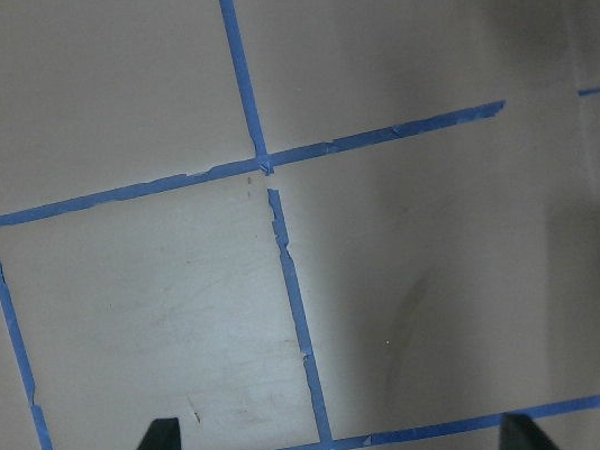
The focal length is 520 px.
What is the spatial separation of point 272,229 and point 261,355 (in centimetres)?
10.3

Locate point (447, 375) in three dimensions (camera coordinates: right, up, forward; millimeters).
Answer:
(117, -119, 410)

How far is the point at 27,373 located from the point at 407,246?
335 millimetres

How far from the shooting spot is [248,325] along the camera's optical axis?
0.419 m

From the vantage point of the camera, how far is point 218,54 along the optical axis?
401 mm

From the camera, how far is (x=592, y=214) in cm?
39.1

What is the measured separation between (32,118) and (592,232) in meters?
0.443

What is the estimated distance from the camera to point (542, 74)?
15.15 inches

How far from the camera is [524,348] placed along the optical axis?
15.88 inches

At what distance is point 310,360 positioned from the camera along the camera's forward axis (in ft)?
1.370

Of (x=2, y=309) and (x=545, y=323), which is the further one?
(x=2, y=309)

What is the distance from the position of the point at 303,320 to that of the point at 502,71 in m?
0.240

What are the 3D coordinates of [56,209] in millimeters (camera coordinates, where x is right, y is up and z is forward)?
(-197, 13, 421)

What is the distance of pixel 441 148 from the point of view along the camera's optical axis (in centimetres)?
39.5

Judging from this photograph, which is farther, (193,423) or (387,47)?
(193,423)

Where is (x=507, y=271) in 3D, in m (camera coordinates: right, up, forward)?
(0.159, -0.035, 0.399)

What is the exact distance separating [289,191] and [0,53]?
0.253 meters

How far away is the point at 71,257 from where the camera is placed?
16.71 inches

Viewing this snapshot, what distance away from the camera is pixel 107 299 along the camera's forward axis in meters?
0.425

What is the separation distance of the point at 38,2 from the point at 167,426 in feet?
1.278

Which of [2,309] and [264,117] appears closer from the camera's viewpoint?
[264,117]
